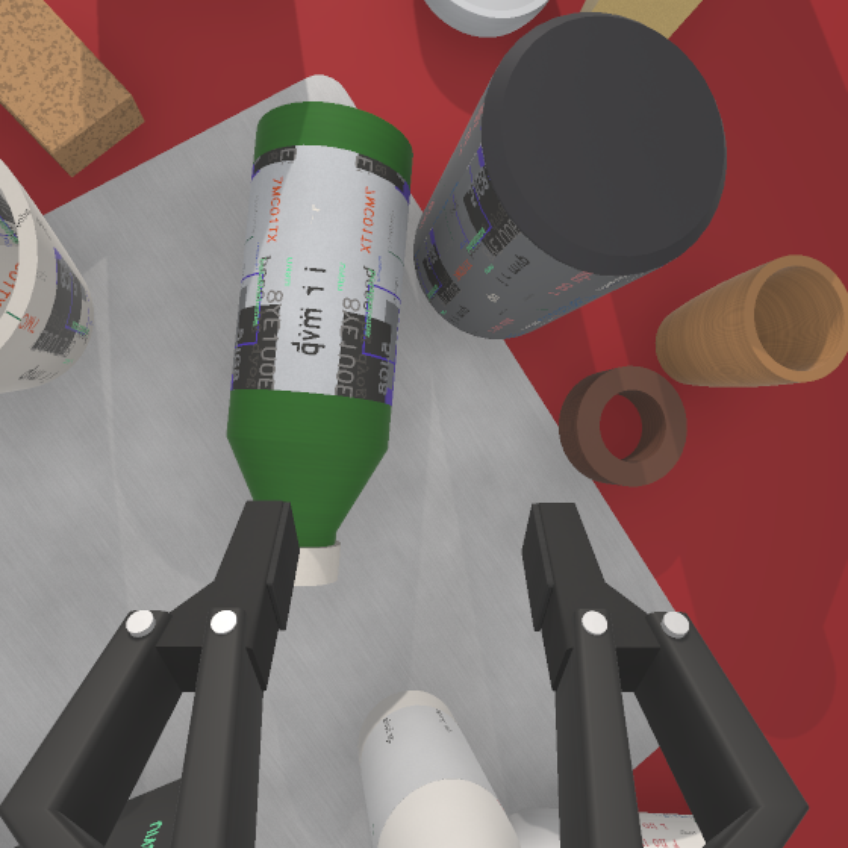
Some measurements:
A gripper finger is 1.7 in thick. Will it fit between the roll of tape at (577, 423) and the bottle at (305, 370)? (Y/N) Y
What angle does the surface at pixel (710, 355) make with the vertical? 3°
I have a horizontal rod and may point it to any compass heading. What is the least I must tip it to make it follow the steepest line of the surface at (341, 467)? 37°
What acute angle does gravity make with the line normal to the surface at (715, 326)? 88°
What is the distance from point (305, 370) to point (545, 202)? 3.5 in
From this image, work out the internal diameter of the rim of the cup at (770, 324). 1.6 in
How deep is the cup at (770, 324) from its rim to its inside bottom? 2.4 in
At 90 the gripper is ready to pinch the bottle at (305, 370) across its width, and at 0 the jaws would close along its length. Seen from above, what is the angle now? 86°
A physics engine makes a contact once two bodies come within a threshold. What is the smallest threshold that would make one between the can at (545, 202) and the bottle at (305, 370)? 0.3 in
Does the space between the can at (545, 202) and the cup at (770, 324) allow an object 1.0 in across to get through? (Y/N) Y
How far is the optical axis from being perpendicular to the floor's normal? 79°
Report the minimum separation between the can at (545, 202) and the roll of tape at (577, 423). 1.3 in
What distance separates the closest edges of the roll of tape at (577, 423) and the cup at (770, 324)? 0.4 in
